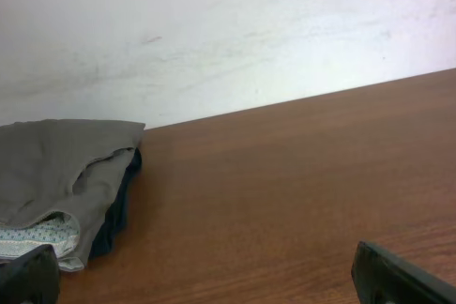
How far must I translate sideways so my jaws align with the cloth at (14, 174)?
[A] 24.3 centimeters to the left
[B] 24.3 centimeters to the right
[A]
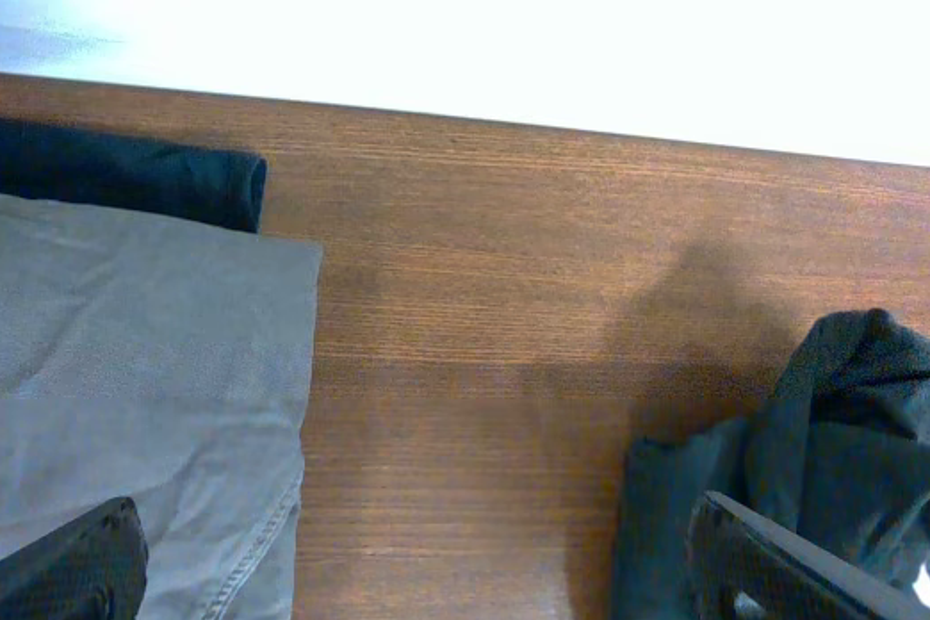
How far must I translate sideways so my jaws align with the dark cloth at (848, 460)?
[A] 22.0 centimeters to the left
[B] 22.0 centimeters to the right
[B]
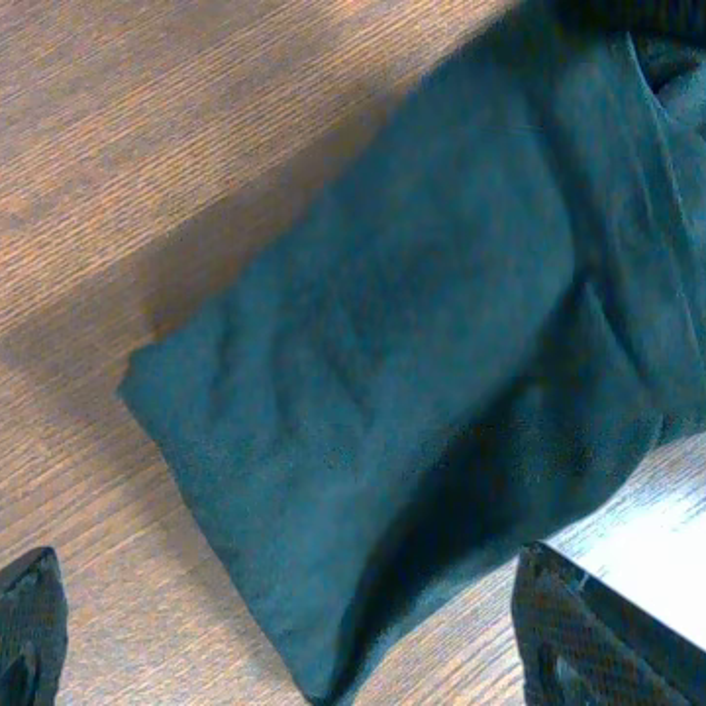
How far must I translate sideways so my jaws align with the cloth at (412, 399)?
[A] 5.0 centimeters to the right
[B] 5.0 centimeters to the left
[A]
